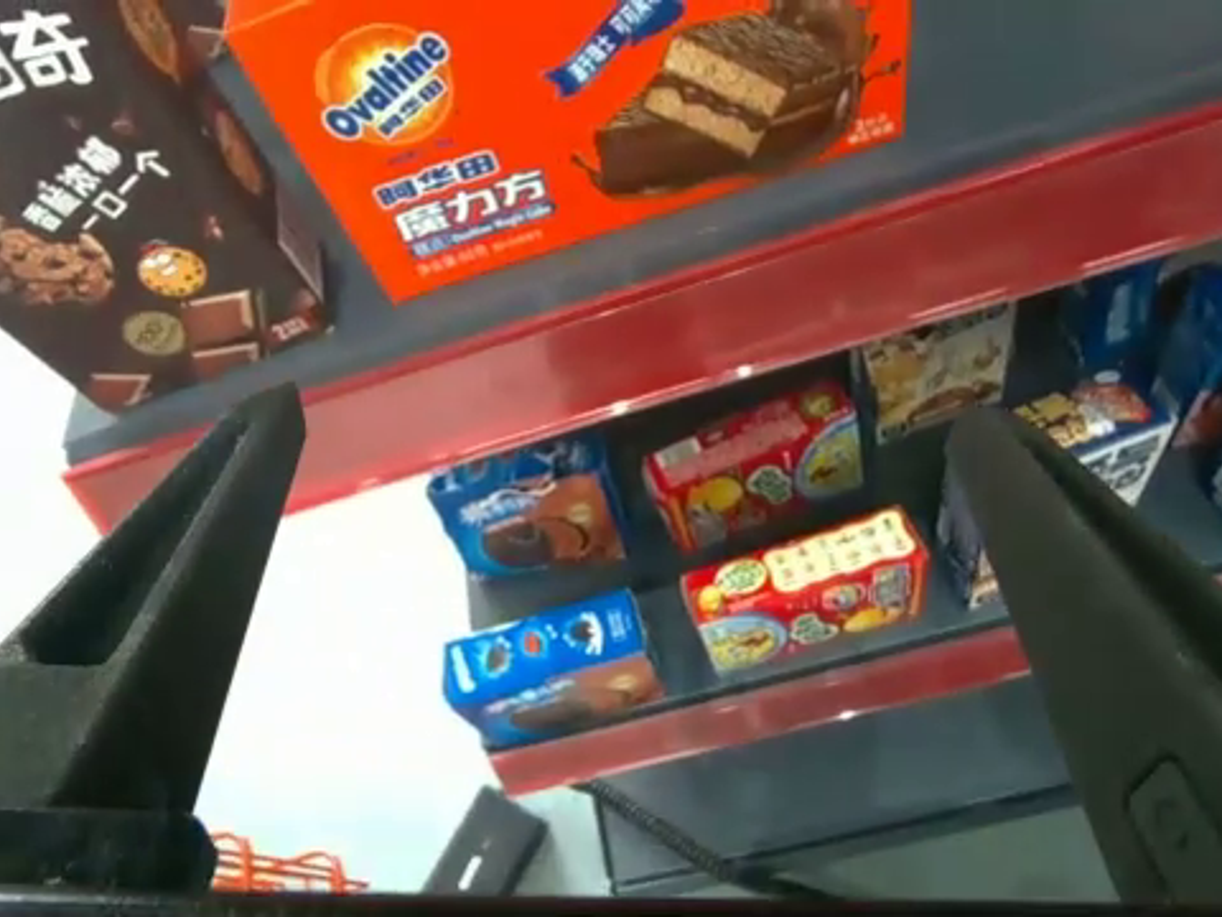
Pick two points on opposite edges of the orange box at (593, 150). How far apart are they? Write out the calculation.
Physical size ≈ 16.7 cm
Opposite edges: (296, 150), (859, 150)
Apparent size = 859 - 296 = 563 px
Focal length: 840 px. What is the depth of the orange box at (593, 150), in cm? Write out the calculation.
Distance from the camera = focal length · physical size / apparent size = 840 · 16.7 / 563 = 24.9 cm
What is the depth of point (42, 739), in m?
0.07
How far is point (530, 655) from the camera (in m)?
0.54
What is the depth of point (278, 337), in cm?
27.8
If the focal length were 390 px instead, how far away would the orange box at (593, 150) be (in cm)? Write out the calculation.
Distance from the camera = focal length · physical size / apparent size = 390 · 16.7 / 563 = 11.6 cm
